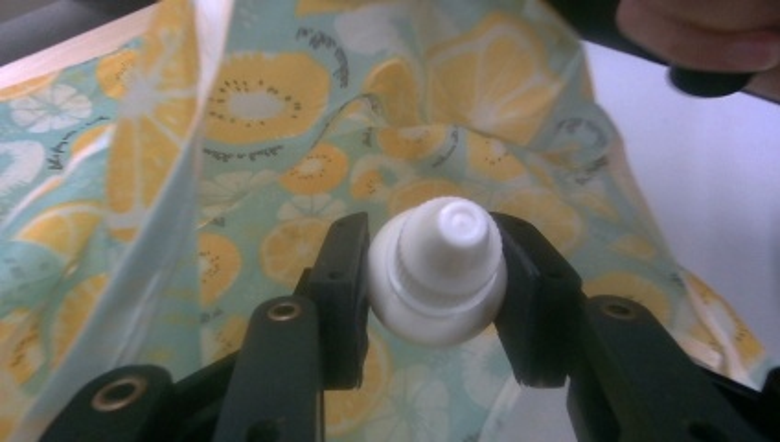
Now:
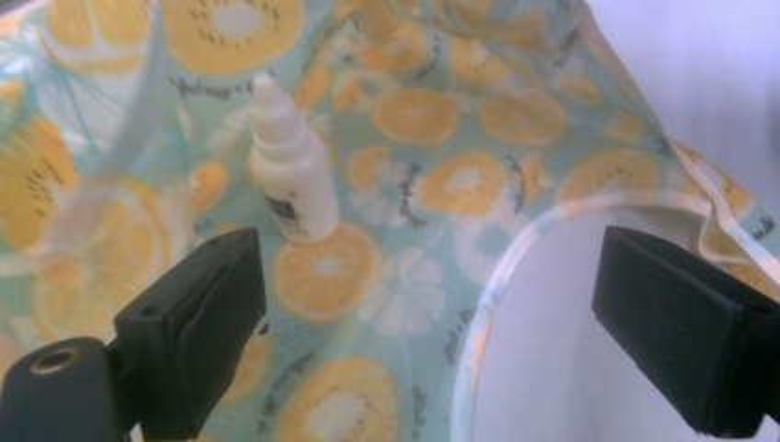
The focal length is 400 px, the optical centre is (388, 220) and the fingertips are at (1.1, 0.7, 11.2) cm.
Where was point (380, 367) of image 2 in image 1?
out of view
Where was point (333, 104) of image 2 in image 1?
[351, 190]
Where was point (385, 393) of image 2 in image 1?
out of view
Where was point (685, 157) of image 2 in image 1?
[697, 298]
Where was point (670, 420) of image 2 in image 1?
out of view
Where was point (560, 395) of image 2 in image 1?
out of view
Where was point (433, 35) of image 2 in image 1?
[452, 124]
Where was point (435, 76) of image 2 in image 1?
[452, 163]
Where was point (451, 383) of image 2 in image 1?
out of view
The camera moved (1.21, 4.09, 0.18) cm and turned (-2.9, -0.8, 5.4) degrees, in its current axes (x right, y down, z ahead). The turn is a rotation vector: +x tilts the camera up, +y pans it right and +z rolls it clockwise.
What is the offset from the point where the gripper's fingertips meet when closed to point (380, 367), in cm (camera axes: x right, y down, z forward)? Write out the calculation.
Same point in image 1: out of view, so can't triangulate
Depth by eye ≈ 14.8 cm
Right of the camera = (x - centre x) * depth / focal length = (380 - 388) * 14.8 / 400 = -0.3 cm
Down from the camera = (y - centre y) * depth / focal length = (367 - 220) * 14.8 / 400 = 5.4 cm
Offset = (right, down, depth) - fingertips = (-0.3, 5.4, 14.8) - (1.1, 0.7, 11.2) = (-1.4, 4.7, 3.6) cm
Between the fingers? no
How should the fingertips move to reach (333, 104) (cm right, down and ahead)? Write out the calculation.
Same point in image 1: (351, 190)
Lens distortion: small
Corrected for the turn = (351, 190) rotated by (2.9, 0.8, -5.4) degrees = (353, 173)
Disparity in y = 173 - 104 = 69 px
Pixels from centre = 173 - 220 = -47 px
Depth = (focal length * move down - pixels from centre * move ahead) / disparity = (400 * 4.09 - (-47) * 0.18) / 69 = (1636 - (-8.46)) / 69 = 1644.46 / 69 = 23.8 cm
Right of the camera = (x - centre x) * depth / focal length = (333 - 388) * 23.8 / 400 = -3.3 cm
Down from the camera = (y - centre y) * depth / focal length = (104 - 220) * 23.8 / 400 = -6.9 cm
Offset = (right, down, depth) - fingertips = (-3.3, -6.9, 23.8) - (1.1, 0.7, 11.2) = (-4.4, -7.6, 12.6) cm
Between the fingers? no
